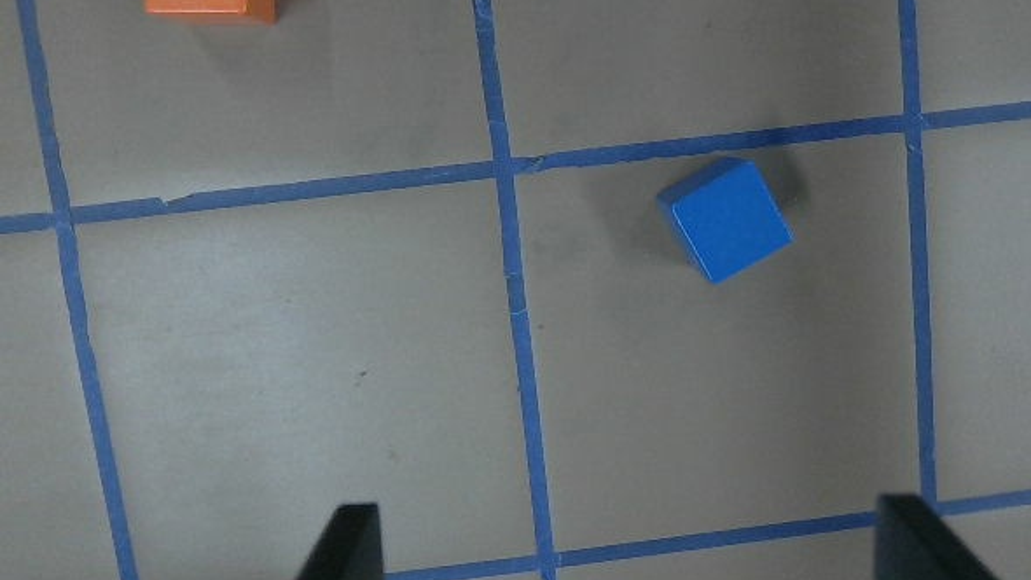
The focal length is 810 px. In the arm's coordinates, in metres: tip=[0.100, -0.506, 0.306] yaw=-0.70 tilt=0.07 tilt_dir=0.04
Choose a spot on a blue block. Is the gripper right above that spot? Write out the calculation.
Blue block: at (724, 215)
Where the gripper would land: (557, 291)
Gap right in the image ≈ 0.085 m
Gap up in the image ≈ 0.044 m
Image right, in the arm's axes = (cos(yaw), sin(yaw)) = (cos(-0.70), sin(-0.70)) = (0.765, -0.644)
Image up, in the arm's axes = (-sin(yaw), cos(yaw)) = (0.644, 0.765)
Move = gap right × image right + gap up × image up = 0.085 × (0.765, -0.644) + 0.044 × (0.644, 0.765) = (0.093, -0.021) m
New position = tip + move = (0.100, -0.506) + (0.093, -0.021) = (0.193, -0.527) m
Distance to move = √(0.093² + (-0.021)²) = 0.095 m
Lined up (within 0.02 m)? 0.095 ≥ 0.02, so no
